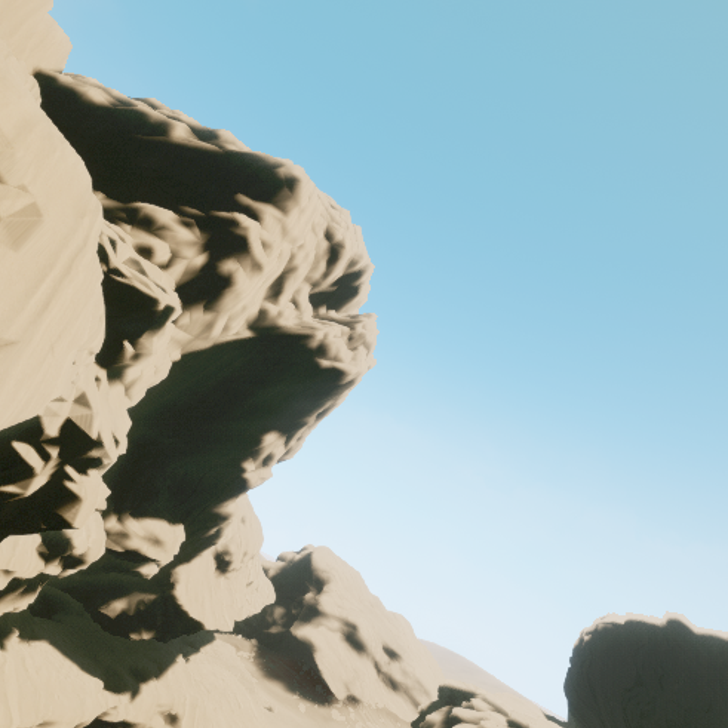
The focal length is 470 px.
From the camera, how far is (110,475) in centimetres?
3302

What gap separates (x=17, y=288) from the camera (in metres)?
10.5

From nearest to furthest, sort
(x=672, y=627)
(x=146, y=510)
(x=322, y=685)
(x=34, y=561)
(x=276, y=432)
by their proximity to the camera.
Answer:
1. (x=34, y=561)
2. (x=146, y=510)
3. (x=276, y=432)
4. (x=672, y=627)
5. (x=322, y=685)

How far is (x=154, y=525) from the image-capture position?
115ft

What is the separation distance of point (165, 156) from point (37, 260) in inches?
704

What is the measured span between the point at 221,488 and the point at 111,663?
49.6 ft

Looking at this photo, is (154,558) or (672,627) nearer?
(154,558)

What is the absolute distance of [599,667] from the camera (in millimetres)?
49940

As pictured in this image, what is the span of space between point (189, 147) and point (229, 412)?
728 inches

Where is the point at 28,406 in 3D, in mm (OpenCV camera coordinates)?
(-7805, 957, 11055)

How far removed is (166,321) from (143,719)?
114ft

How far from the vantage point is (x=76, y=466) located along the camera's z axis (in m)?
18.8

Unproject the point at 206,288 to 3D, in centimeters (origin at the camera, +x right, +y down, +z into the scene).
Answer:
(-878, -430, 2616)

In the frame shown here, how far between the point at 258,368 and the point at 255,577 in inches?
1108

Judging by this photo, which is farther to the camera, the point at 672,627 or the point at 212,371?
the point at 672,627

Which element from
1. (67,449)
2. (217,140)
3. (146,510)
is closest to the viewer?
(67,449)

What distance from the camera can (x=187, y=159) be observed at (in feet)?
86.6

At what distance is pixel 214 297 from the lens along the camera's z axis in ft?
88.1

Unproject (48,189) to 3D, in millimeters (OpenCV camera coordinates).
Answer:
(-7976, -4449, 11685)

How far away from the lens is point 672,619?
4609cm

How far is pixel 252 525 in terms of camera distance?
53264 mm

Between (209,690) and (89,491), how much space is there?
3721 centimetres

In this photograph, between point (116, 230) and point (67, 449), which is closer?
point (67, 449)
